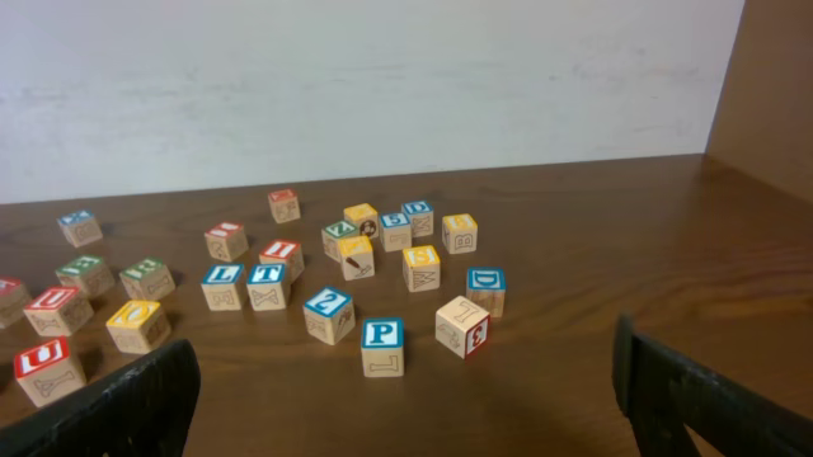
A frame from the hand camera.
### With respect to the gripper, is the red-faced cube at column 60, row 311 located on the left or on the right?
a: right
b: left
b

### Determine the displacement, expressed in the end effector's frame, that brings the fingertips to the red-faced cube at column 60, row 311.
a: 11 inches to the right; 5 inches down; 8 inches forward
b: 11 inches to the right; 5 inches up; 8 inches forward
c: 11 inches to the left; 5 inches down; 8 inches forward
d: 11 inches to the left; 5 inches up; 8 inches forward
c

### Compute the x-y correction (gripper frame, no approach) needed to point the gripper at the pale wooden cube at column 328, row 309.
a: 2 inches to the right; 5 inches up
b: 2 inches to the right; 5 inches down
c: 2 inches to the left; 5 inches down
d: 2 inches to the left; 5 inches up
c

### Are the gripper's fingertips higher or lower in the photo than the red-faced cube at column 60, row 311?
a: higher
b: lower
b

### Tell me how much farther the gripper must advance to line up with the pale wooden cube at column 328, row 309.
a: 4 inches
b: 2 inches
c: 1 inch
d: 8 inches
d

